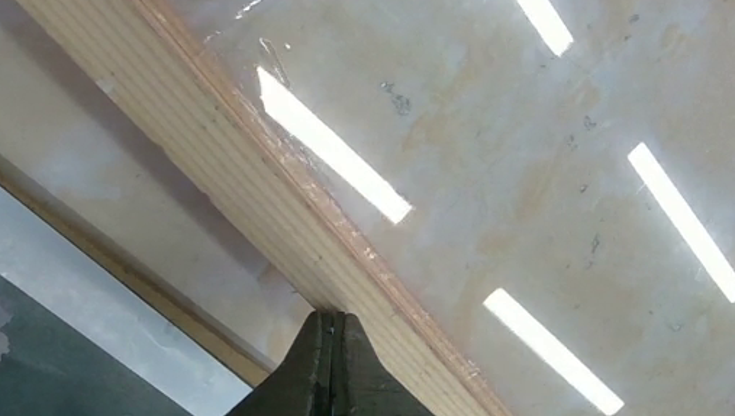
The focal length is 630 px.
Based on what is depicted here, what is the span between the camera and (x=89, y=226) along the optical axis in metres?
0.14

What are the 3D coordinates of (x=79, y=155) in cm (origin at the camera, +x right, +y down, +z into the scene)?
(-6.3, -1.1, 13.5)

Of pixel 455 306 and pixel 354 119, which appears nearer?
pixel 354 119

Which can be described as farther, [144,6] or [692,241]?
[692,241]

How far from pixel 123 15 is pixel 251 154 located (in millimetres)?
36

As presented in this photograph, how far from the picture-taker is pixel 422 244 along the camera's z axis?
172 millimetres

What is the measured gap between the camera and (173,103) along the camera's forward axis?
12.6cm

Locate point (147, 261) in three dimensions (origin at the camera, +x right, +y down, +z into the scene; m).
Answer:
(-0.053, 0.013, 0.148)

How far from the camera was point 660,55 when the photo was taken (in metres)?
0.18

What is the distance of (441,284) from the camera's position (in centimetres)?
17.9

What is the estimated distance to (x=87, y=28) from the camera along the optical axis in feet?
0.39

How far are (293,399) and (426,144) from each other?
89 millimetres

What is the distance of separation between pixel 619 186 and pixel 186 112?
12.7cm

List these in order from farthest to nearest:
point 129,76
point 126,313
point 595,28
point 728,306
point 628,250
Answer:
point 728,306 → point 628,250 → point 595,28 → point 126,313 → point 129,76

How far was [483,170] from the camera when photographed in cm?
17.1

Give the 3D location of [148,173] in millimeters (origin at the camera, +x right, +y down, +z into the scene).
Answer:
(-50, -8, 141)

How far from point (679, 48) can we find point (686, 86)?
0.038ft

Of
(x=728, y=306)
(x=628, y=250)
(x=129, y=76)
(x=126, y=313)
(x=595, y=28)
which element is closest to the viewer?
(x=129, y=76)

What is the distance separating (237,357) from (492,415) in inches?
3.25

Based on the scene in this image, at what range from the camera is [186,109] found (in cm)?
12.6

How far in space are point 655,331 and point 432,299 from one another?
0.289ft

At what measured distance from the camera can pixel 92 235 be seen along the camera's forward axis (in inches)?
5.57

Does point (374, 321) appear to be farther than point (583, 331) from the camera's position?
No
